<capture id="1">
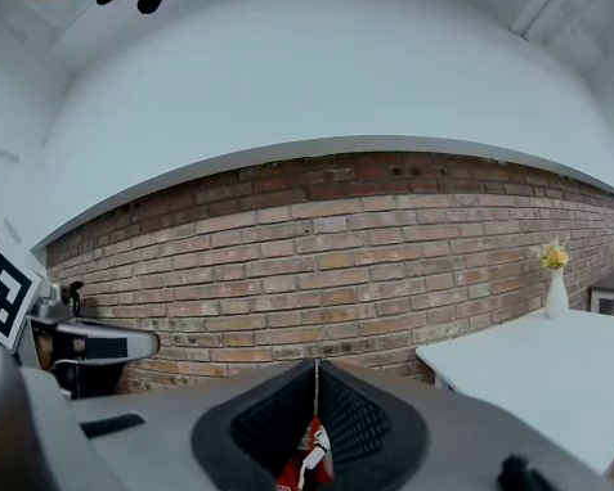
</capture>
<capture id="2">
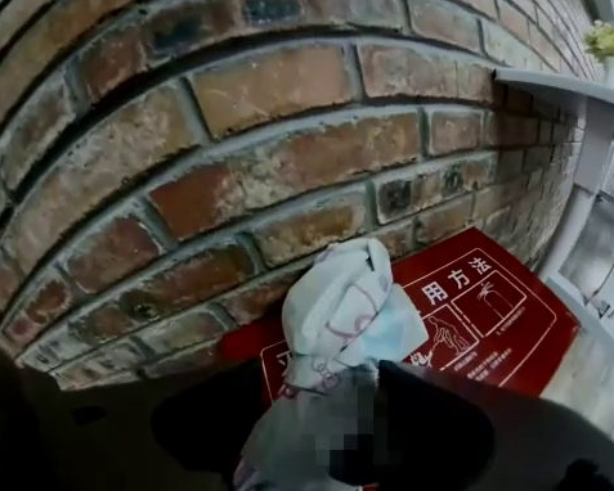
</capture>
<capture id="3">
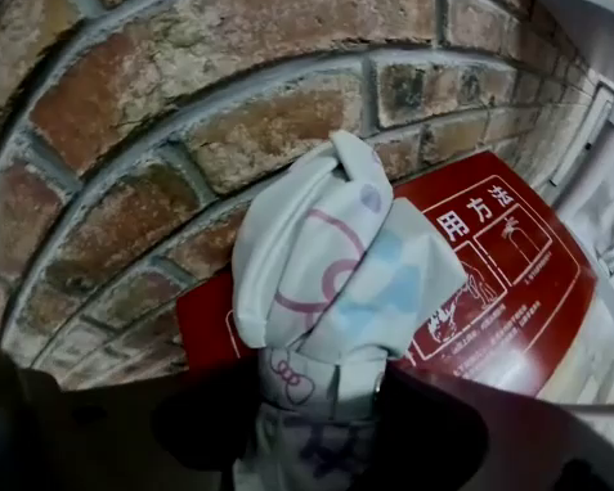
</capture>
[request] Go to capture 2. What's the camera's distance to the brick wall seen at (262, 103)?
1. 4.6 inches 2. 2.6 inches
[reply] 1
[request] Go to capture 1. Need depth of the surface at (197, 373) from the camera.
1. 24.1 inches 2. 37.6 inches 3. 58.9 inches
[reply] 1
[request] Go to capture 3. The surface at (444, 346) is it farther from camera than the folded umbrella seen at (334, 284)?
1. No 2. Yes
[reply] 2
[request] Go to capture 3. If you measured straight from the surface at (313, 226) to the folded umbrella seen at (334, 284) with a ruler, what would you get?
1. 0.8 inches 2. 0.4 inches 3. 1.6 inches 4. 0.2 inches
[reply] 1
